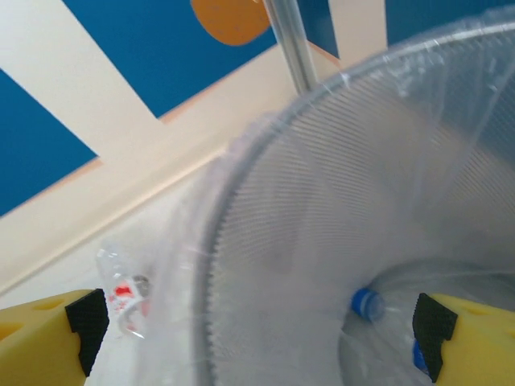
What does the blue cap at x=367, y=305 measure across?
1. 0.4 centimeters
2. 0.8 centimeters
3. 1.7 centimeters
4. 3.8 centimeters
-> 4. 3.8 centimeters
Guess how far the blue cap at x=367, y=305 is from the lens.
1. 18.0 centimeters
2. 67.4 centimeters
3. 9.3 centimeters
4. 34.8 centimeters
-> 4. 34.8 centimeters
